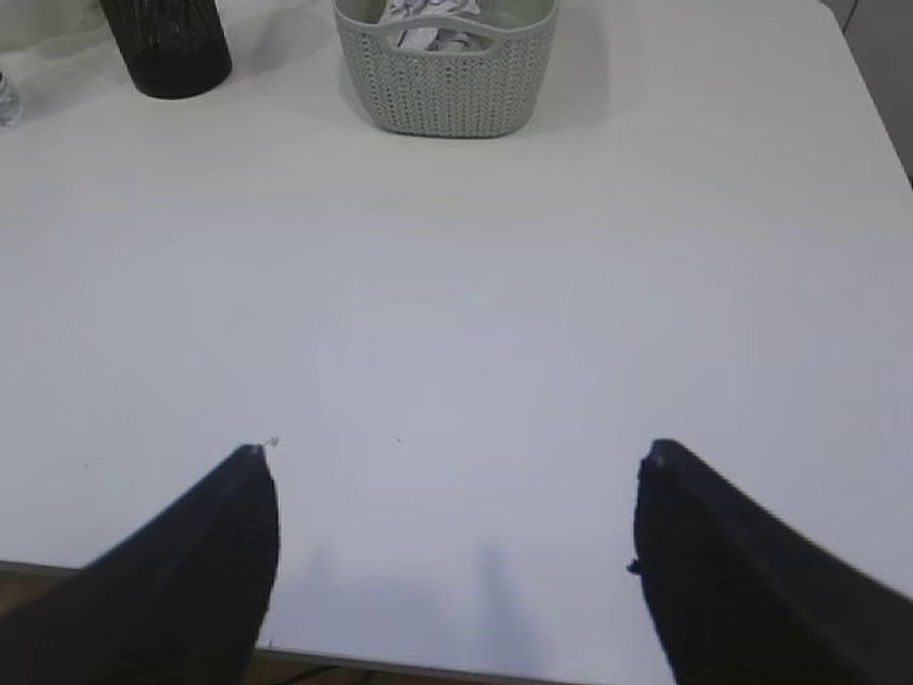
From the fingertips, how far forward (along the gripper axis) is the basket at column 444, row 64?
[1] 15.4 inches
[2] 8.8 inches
1
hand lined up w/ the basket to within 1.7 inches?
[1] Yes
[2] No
1
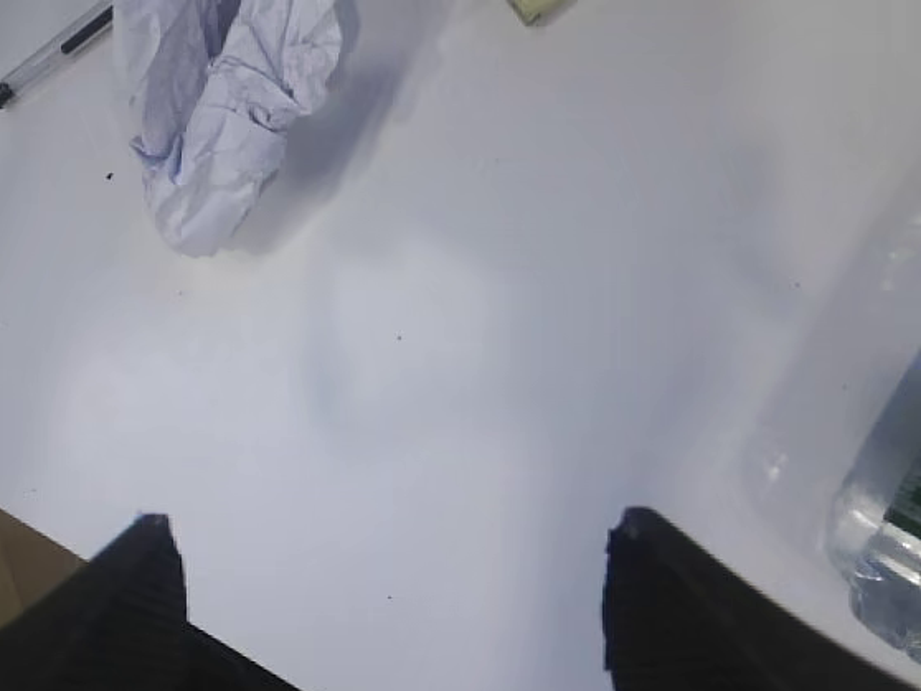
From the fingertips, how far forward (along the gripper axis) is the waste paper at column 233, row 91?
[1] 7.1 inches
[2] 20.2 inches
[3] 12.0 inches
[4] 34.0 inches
1
